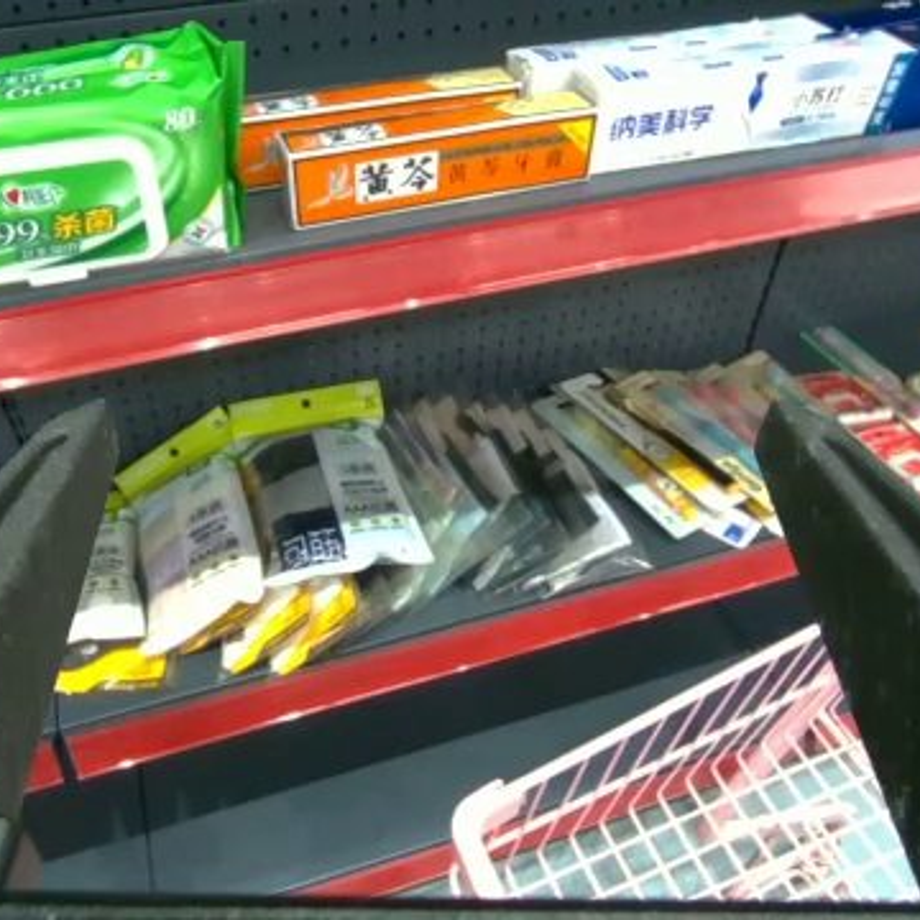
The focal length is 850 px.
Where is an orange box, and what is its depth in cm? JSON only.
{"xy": [374, 167], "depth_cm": 46.0}
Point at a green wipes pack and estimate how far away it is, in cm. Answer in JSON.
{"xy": [31, 167], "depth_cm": 37.5}
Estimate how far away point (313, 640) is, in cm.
71.2
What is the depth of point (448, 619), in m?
0.744
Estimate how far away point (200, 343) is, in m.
0.452
